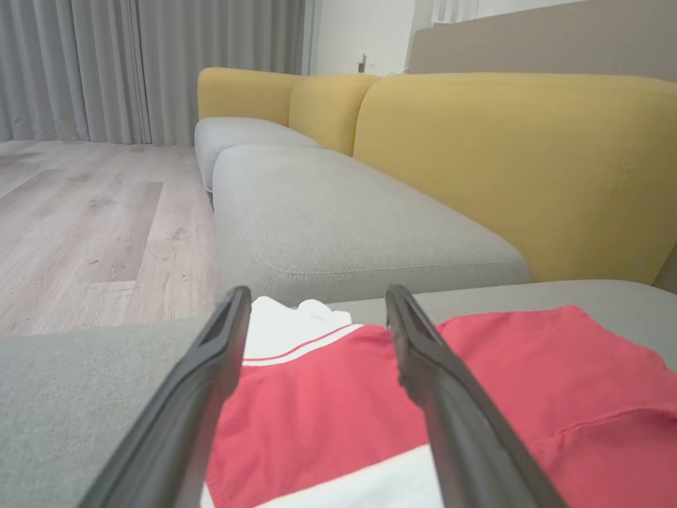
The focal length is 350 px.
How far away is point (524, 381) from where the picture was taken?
0.282m

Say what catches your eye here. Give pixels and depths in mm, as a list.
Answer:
- pale wooden floor [2, 224]: 1264 mm
- yellow padded backrest [535, 167]: 751 mm

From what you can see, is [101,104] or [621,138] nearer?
[621,138]

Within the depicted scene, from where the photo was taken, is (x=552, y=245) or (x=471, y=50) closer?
(x=552, y=245)

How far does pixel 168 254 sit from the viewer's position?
3.971 feet

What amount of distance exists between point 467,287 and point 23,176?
244.8 centimetres

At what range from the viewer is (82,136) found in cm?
289.6

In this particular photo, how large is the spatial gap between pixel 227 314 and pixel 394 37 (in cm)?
207.9

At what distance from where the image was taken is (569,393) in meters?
0.275

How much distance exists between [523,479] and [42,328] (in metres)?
1.059

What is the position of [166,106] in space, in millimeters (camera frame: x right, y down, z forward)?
(-1538, -1326, 3043)

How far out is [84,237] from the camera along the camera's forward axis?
4.119ft

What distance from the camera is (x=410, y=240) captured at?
2.080 ft

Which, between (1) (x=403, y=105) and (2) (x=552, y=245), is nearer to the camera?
(2) (x=552, y=245)

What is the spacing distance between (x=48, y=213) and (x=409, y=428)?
1.788 meters

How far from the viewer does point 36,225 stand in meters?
1.293

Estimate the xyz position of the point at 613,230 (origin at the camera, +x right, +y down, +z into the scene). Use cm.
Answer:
(50.9, -4.4, 66.5)

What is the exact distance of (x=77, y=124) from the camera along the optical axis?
2.844 metres
